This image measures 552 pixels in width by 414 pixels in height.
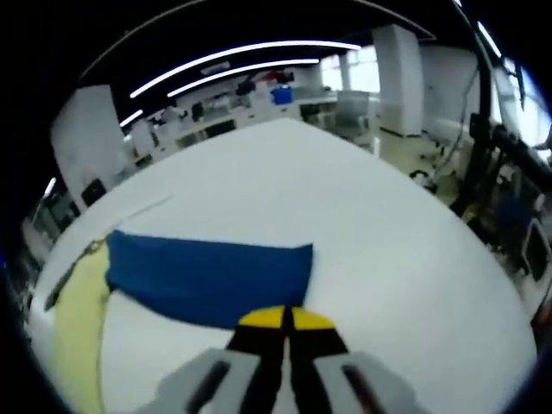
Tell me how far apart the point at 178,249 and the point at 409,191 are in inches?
13.65

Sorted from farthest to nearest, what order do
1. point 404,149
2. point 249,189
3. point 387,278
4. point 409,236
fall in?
point 404,149 > point 249,189 > point 409,236 > point 387,278

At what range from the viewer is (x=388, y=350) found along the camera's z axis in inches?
3.67

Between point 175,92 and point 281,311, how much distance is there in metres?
6.441

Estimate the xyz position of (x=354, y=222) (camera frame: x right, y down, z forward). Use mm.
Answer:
(82, -1, 201)

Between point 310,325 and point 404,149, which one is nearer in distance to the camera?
point 310,325

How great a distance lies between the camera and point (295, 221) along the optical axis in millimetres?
221

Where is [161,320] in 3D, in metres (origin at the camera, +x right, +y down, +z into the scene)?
(-0.129, 0.102, 0.138)

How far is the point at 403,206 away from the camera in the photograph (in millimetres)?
206

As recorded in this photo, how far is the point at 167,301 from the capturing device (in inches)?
5.87

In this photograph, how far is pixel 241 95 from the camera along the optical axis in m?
4.673

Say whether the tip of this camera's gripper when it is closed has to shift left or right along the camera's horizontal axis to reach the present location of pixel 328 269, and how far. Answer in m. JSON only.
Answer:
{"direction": "right", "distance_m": 0.029}

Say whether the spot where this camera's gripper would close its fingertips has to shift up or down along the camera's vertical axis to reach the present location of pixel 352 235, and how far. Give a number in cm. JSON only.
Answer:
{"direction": "up", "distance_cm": 4.2}

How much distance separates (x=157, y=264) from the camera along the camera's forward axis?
197 millimetres

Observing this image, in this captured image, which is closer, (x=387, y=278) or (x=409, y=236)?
(x=387, y=278)

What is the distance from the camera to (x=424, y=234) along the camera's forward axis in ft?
0.540

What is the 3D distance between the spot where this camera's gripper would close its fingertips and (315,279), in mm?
33

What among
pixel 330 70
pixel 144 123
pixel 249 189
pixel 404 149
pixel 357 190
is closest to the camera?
pixel 357 190

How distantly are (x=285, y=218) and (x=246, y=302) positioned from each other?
0.115 metres

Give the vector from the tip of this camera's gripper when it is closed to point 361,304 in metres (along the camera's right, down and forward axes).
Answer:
(0.052, 0.012, 0.001)

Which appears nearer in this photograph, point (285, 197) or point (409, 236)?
point (409, 236)

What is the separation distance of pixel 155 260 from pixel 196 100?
6.461 m

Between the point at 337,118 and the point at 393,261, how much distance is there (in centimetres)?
234.6

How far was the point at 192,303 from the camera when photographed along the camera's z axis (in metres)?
0.149

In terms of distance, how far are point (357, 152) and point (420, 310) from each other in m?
0.349

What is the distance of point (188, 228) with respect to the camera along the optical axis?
249 millimetres

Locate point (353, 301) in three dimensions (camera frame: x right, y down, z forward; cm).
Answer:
(5.7, 6.5, 13.3)
